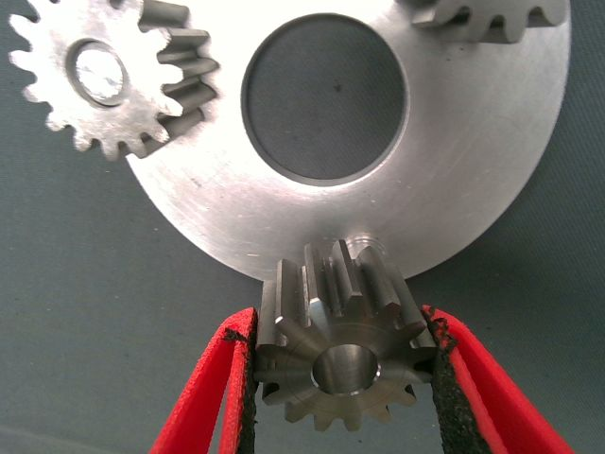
z offset the round silver plate near (473, 189) from the smaller gear near (345, 364): 40 mm
the spot at (415, 109) camera depth: 115 mm
camera distance difference the spot at (441, 265) vs the spot at (283, 87): 24 mm
the spot at (232, 161) behind the spot at (276, 368) (depth): 44 mm
lens-to-spot at (347, 337) distance: 80 mm
the spot at (93, 84) camera depth: 91 mm
